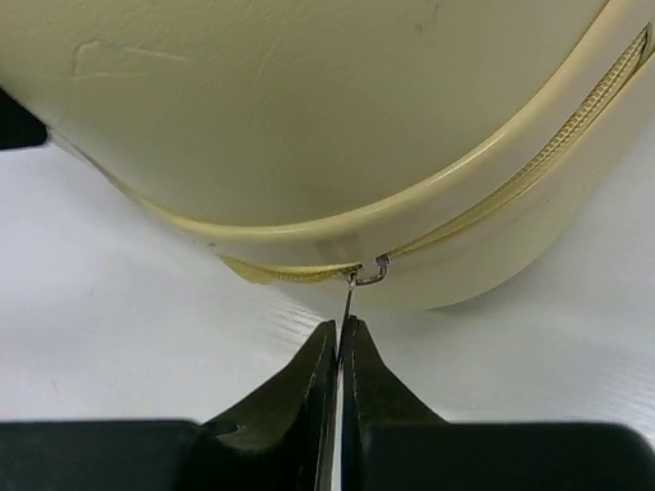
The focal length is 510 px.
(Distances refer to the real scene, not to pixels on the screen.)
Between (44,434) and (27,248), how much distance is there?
42.0 centimetres

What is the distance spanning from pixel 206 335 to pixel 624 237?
0.730 ft

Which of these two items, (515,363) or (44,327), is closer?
(515,363)

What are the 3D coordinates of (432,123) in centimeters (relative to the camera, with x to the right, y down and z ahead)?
(2.1, -2.4, 10.2)

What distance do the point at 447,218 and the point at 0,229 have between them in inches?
16.61

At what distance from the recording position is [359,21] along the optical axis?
87mm

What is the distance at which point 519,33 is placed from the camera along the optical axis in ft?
0.299

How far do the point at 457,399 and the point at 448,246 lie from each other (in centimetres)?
11.3

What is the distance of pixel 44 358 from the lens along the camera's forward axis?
34.4 cm

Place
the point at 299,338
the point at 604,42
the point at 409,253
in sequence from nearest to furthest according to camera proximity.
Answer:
the point at 604,42, the point at 409,253, the point at 299,338

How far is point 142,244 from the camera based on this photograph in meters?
0.352

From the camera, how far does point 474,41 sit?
0.091 m

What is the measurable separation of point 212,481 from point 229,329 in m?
0.259

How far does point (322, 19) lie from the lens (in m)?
0.087

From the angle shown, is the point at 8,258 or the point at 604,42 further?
the point at 8,258

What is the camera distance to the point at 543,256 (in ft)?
0.757

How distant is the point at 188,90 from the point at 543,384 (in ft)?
0.598

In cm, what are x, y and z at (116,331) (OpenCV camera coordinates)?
(-13.2, 5.4, 32.7)

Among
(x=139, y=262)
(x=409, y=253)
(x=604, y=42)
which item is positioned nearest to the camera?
(x=604, y=42)

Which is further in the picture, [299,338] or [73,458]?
[299,338]

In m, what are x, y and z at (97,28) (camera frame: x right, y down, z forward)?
(-0.039, -0.037, 0.092)

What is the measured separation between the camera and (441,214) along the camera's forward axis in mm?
118

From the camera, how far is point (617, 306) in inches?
8.17
